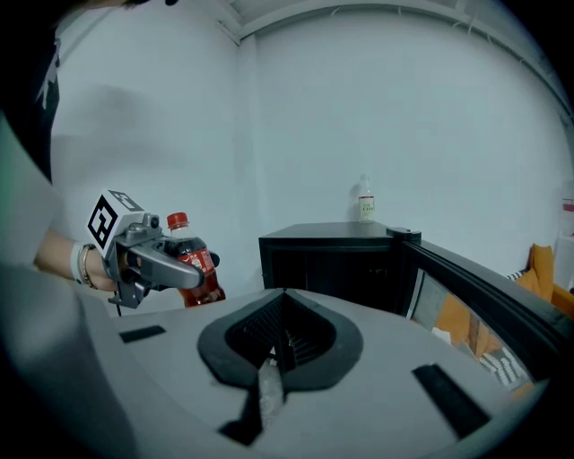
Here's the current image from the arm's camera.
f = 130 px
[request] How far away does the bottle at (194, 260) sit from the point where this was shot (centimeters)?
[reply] Around 14.4 cm.
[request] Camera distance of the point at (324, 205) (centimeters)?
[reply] Around 62.6 cm.
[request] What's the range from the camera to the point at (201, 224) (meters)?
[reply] Around 0.548 m.
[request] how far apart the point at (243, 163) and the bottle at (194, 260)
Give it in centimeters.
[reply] Around 69.6 cm.
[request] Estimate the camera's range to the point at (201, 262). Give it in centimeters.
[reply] Around 15.0 cm.
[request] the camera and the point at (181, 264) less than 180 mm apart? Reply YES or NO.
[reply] YES.
